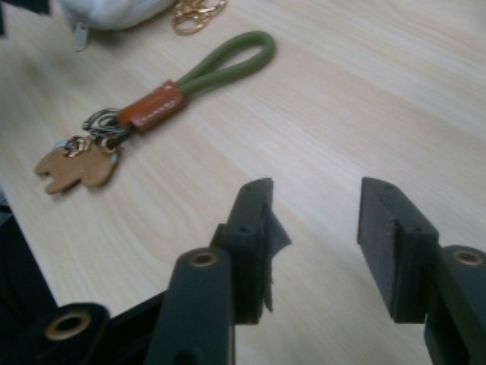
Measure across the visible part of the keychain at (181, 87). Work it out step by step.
Real span ≈ 15.6 cm
Opposite edges: (46, 187), (257, 32)
Span in the image = √((257 - 46)² + (187 - 32)²) = 262 px
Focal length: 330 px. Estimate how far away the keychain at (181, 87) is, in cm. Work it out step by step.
Depth = focal length × real span / span in the image = 330 × 15.6 / 262 = 19.6 cm
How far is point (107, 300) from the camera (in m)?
0.153
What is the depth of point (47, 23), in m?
0.290
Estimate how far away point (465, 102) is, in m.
0.156
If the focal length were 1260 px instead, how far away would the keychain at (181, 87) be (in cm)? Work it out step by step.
Depth = focal length × real span / span in the image = 1260 × 15.6 / 262 = 75.0 cm
